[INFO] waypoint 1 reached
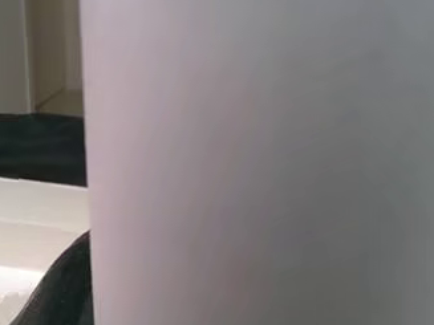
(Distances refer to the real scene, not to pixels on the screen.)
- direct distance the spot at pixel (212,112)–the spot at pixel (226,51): 0.006 m
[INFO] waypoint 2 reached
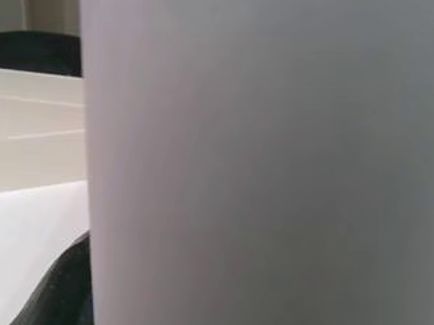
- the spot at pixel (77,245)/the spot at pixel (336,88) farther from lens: the spot at pixel (77,245)
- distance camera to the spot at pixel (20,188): 0.302 m
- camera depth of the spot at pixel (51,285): 0.066 m
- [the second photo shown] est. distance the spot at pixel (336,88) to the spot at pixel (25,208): 0.265 m
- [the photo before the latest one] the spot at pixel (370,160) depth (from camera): 0.050 m
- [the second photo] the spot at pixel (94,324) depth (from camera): 0.063 m
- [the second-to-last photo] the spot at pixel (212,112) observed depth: 0.049 m
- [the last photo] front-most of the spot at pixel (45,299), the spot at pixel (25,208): the spot at pixel (45,299)
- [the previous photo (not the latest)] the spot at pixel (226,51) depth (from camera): 0.047 m
